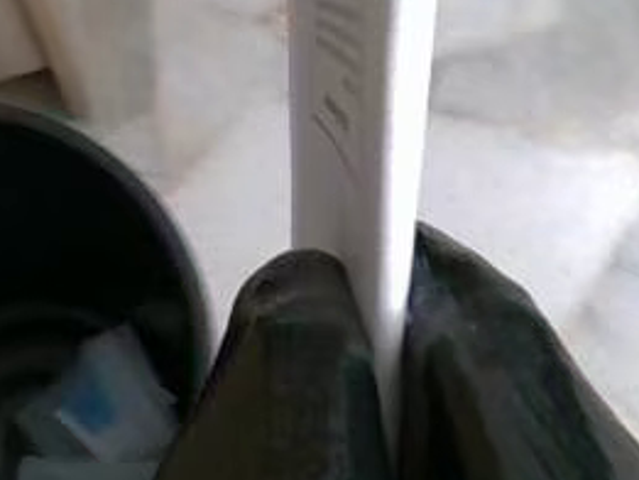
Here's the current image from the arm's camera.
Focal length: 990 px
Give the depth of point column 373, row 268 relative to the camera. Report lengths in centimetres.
~8 cm
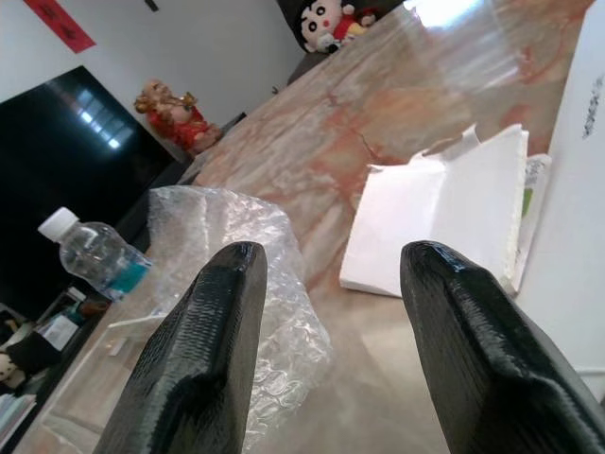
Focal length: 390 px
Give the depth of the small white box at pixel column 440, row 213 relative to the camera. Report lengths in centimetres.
~21 cm
